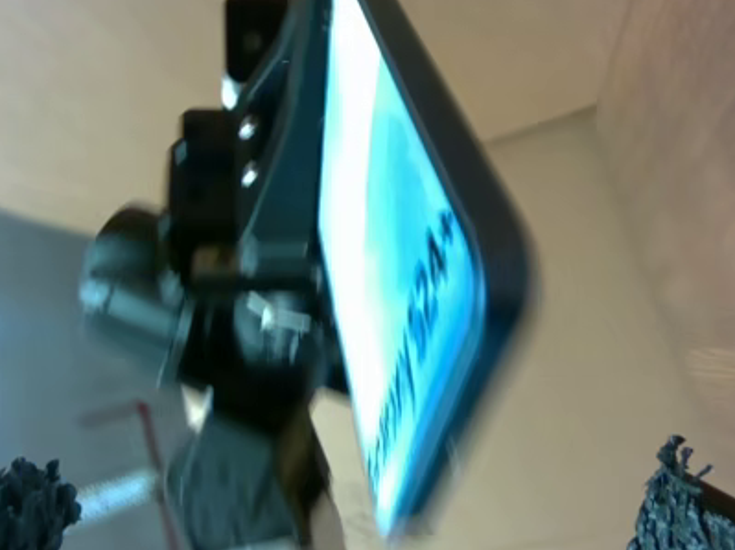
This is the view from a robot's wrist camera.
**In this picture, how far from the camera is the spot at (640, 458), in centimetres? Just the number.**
88.9

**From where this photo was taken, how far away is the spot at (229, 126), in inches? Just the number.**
8.9

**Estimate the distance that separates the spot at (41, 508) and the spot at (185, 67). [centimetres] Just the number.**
51.8

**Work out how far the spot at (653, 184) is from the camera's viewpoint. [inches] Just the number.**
29.9

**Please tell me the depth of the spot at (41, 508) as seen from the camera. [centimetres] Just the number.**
8.7

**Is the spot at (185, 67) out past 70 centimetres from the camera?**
No.

